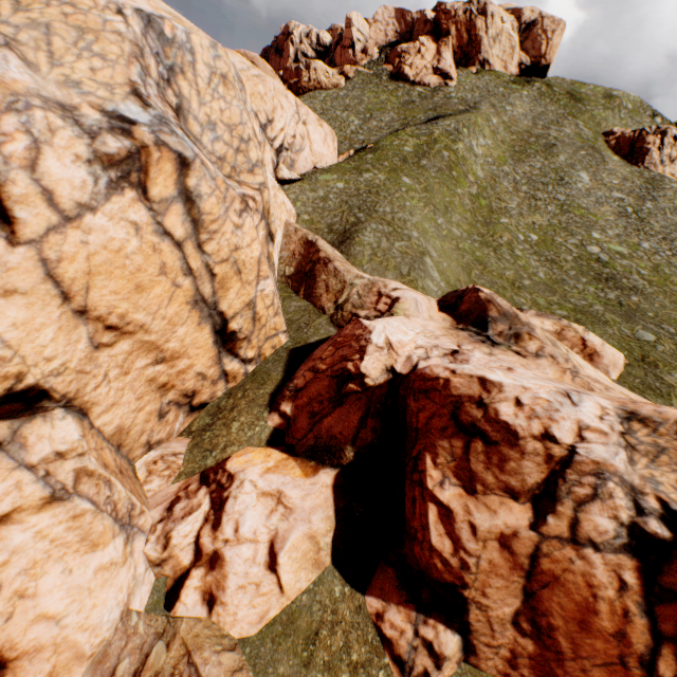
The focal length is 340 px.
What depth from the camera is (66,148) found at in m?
8.62

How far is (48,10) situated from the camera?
9242 mm

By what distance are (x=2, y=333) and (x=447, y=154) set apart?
143ft

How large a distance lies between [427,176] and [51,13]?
3330 centimetres

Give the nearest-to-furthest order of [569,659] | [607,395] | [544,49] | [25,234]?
1. [25,234]
2. [569,659]
3. [607,395]
4. [544,49]

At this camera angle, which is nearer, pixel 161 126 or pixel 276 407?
pixel 161 126

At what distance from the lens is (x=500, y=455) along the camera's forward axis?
36.8ft

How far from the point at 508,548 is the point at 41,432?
45.5ft

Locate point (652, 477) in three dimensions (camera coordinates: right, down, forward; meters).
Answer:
(9.50, 4.21, 10.25)

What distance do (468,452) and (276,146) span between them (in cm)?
2862

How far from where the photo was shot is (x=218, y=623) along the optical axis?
10.3 metres

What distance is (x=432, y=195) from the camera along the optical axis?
1345 inches

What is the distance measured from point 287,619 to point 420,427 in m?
7.54

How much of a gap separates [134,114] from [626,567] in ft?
62.2

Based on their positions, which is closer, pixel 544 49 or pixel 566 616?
pixel 566 616

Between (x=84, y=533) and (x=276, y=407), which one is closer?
(x=84, y=533)

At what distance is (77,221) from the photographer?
895 centimetres

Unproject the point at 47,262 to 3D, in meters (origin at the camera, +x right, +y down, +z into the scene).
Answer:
(-7.36, -1.91, 8.55)

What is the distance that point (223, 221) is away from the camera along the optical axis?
43.1 feet

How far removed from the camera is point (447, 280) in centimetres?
2656

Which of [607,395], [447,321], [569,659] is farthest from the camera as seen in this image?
[447,321]

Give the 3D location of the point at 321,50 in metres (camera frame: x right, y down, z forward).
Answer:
(-3.97, -65.62, 77.06)

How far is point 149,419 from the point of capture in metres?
13.4
